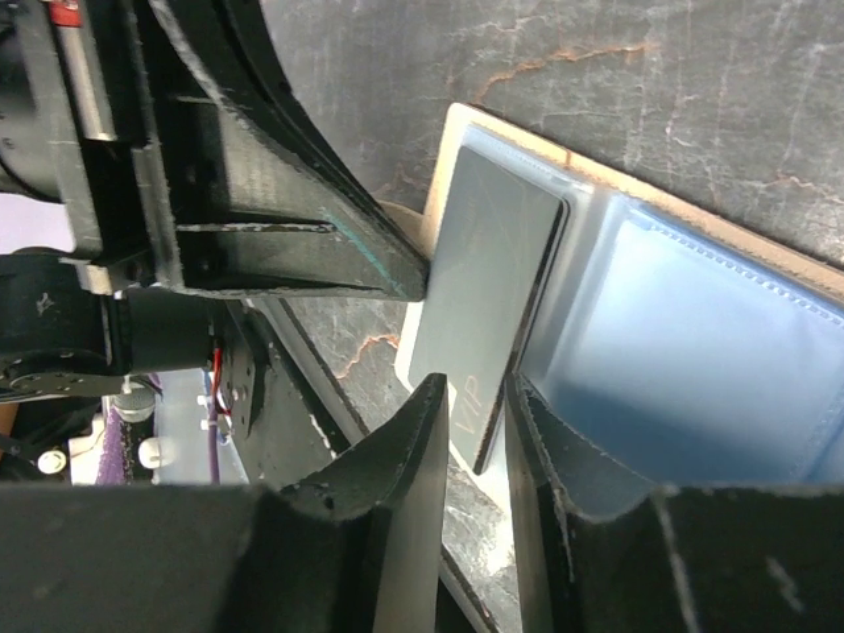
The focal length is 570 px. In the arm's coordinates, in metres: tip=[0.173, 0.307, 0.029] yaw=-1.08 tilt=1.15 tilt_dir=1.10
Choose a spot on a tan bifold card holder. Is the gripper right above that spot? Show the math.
Tan bifold card holder: at (741, 368)
Spot straight below the gripper: (516, 379)
Gap right in the image ≈ 0.064 m
Gap up in the image ≈ 0.009 m
Image right, in the arm's axes = (cos(yaw), sin(yaw)) = (cos(-1.08), sin(-1.08)) = (0.471, -0.882)
Image up, in the arm's axes = (-sin(yaw), cos(yaw)) = (0.882, 0.471)
Move = gap right * image right + gap up * image up = 0.064 * (0.471, -0.882) + 0.009 * (0.882, 0.471) = (0.038, -0.052) m
Goal = tip + move = (0.173, 0.307) + (0.038, -0.052) = (0.211, 0.255) m
Length of the move = sqrt(0.038^2 + (-0.052)^2) = 0.064 m
Lined up (within 0.02 m)? 0.064 >= 0.02, so no
